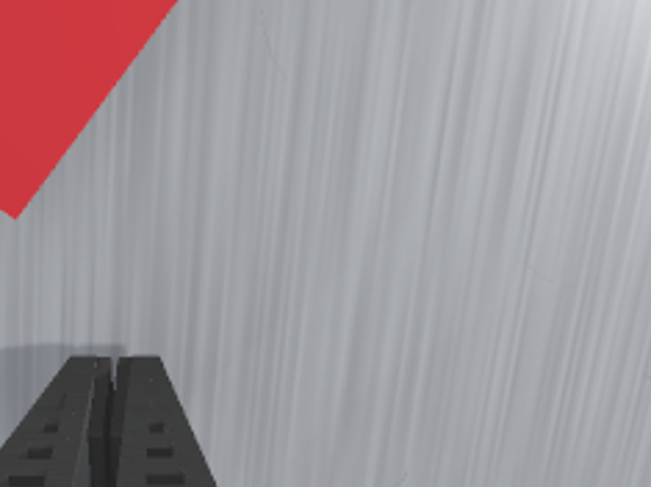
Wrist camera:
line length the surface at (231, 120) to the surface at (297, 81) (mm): 10
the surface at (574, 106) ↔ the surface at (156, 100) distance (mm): 56
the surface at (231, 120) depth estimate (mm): 140
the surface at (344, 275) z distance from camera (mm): 148
